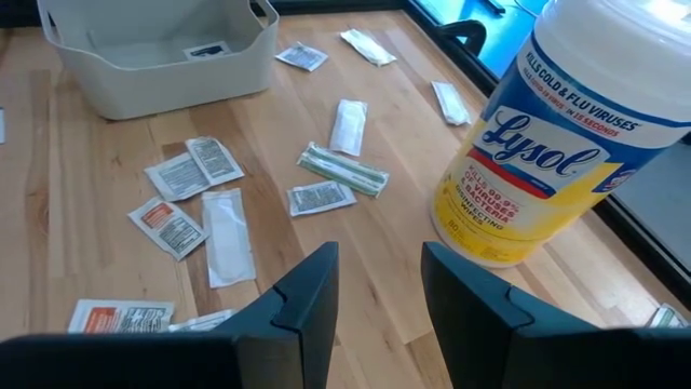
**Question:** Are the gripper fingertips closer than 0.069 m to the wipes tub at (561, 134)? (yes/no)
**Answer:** no

